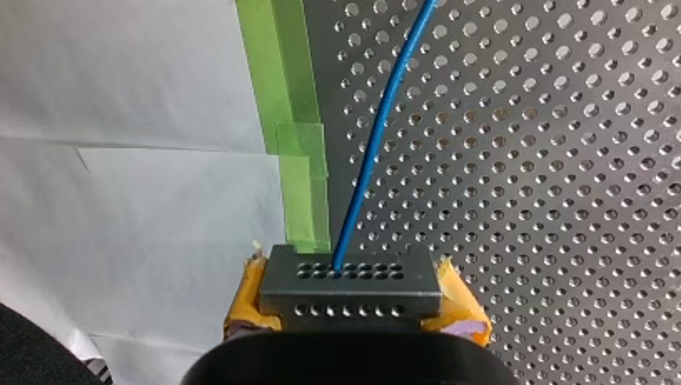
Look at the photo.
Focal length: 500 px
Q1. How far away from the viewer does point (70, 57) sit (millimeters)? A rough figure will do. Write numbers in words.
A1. four hundred twenty-eight millimetres

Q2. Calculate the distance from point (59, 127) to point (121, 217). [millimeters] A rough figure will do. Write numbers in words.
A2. ninety-eight millimetres

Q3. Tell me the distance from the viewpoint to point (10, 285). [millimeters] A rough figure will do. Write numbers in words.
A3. five hundred seventy-seven millimetres

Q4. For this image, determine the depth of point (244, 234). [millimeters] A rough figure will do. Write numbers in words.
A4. four hundred sixty-three millimetres

